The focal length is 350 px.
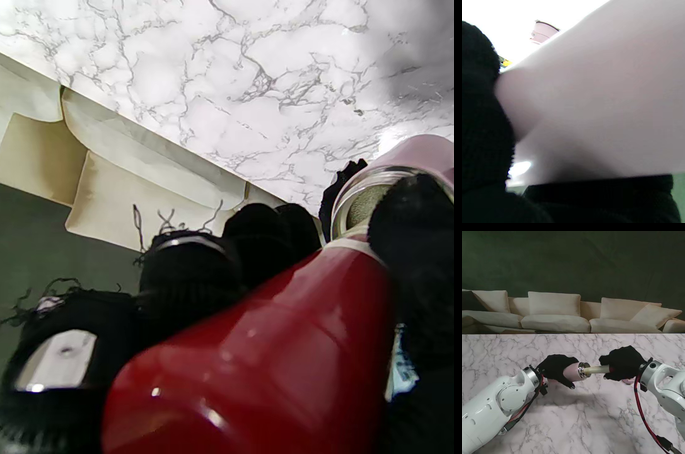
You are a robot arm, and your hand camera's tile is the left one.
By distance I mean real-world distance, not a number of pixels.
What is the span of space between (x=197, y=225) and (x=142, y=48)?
0.467m

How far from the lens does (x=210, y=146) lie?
0.553 meters

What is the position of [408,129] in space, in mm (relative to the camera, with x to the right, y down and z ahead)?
(221, -119, 410)

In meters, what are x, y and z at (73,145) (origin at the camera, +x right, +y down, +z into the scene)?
(-0.266, -0.142, 0.611)

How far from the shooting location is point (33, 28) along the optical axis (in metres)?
0.363

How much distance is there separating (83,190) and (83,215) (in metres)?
0.044

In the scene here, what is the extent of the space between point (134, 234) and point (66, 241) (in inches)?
5.08

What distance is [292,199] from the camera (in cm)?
73.3

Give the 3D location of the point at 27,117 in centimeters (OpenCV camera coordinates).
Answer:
(-31.3, -17.1, 55.3)

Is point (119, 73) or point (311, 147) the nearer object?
point (119, 73)

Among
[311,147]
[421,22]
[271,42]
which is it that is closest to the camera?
[421,22]

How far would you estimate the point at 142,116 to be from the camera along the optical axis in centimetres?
50.1

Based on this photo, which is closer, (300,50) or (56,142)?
(300,50)

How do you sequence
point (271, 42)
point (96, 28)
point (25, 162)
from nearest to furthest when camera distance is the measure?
1. point (271, 42)
2. point (96, 28)
3. point (25, 162)

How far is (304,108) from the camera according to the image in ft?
1.346

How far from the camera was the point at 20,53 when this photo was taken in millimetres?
407

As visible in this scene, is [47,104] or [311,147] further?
[47,104]

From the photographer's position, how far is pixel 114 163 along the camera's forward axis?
0.657 meters

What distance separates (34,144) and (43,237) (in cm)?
15.0

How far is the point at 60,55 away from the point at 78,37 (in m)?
0.050

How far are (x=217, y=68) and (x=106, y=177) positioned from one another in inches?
14.12

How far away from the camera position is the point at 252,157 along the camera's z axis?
1.859 feet

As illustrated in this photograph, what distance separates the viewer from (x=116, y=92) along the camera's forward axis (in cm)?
45.3
